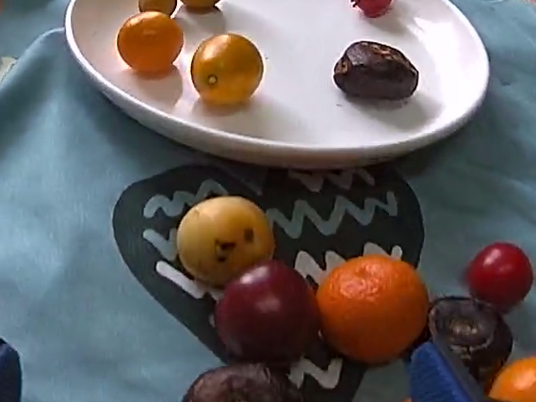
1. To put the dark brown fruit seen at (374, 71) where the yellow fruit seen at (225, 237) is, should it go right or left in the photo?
left
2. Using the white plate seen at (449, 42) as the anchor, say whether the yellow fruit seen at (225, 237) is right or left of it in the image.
left
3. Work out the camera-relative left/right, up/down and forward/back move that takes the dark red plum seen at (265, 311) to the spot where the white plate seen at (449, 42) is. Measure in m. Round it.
right by 0.14 m, up by 0.14 m and forward by 0.15 m
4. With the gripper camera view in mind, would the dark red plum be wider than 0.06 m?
no
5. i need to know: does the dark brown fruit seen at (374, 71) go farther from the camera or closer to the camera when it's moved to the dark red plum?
closer
